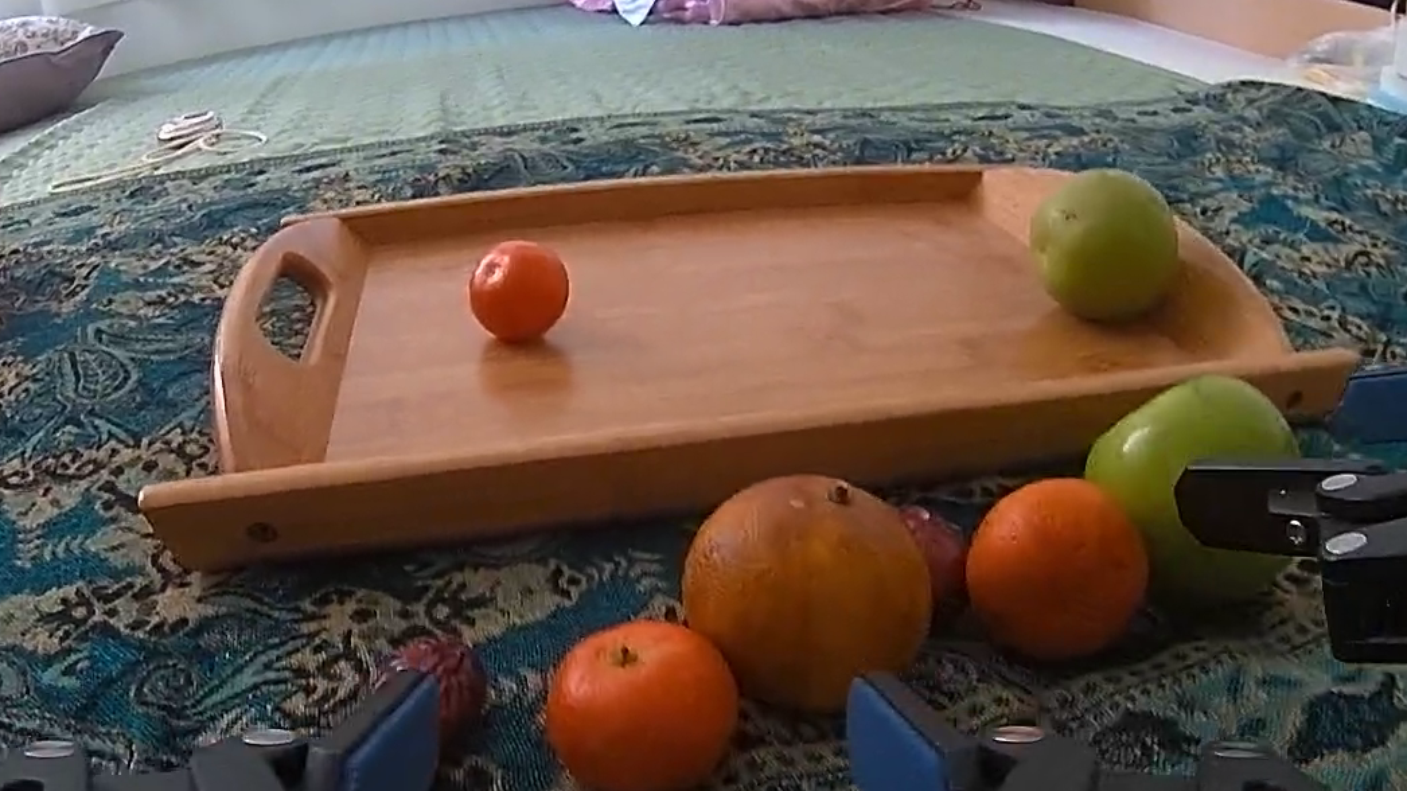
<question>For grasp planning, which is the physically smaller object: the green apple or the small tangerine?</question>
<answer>The small tangerine.</answer>
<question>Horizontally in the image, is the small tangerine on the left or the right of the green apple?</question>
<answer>Left.</answer>
